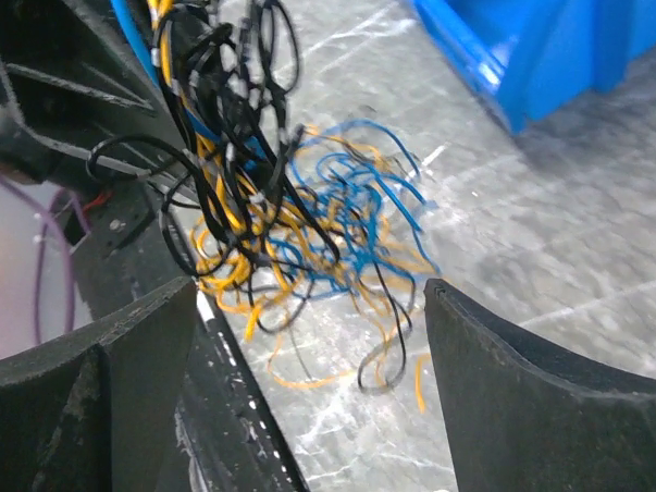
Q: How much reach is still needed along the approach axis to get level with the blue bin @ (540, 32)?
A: 13.4 centimeters.
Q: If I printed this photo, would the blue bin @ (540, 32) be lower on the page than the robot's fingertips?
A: No.
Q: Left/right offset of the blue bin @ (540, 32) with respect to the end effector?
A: Just about 10.7 centimeters to the right.
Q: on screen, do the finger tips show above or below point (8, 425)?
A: In the image, the finger tips are above point (8, 425).
